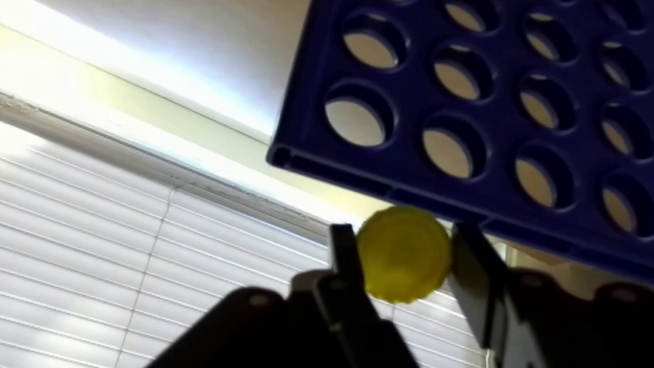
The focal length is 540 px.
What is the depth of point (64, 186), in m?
0.574
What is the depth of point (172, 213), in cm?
62.2
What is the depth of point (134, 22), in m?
0.533
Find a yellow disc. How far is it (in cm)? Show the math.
Location: (403, 261)
Edge pixels: (397, 206), (413, 302)
Size in the image = √((413 - 397)² + (302 - 206)²) = 97 px
Real size ≈ 2.8 cm
Distance from the camera = focal length · real size / size in the image = 540 · 2.8 / 97 = 15.6 cm
